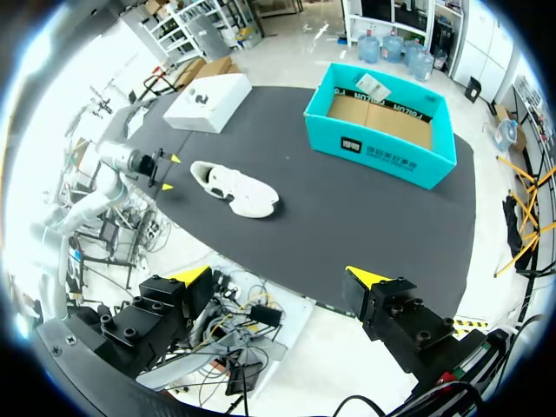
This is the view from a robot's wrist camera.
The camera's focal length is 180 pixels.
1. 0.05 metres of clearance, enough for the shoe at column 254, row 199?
No.
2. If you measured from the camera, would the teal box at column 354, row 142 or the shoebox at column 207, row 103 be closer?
The teal box.
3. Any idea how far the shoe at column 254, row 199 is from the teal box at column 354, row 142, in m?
0.298 metres.
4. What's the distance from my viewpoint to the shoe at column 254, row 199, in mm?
476 millimetres.
